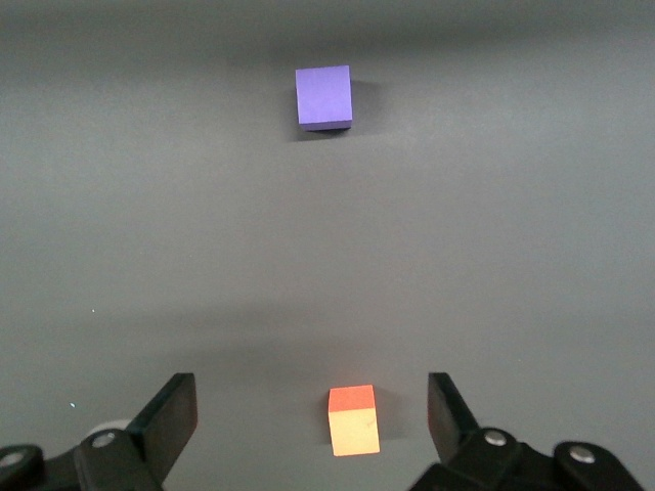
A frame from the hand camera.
How far apart are the orange block at pixel (x=353, y=419) and the purple block at pixel (x=323, y=96) in real space, point to point? [mm] Roughly is fine. 396mm
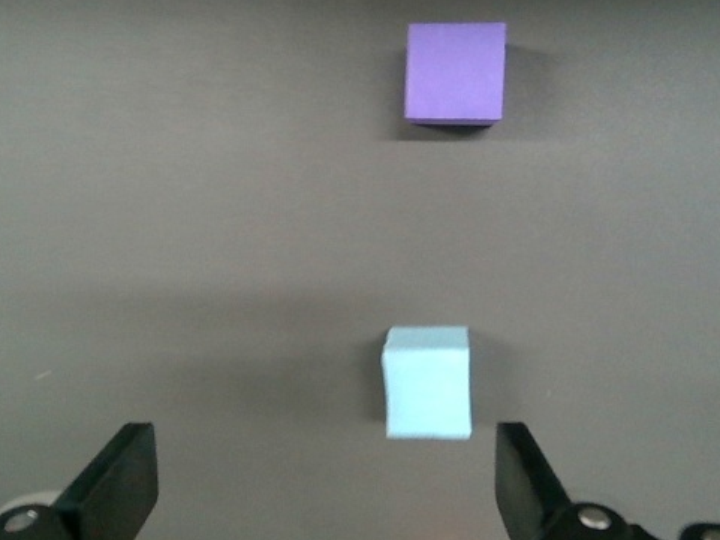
How far apart are the purple block at pixel (x=457, y=71) and the pale blue block at pixel (x=430, y=383) in real space, point to point? [mm] Roughly is fine. 205mm
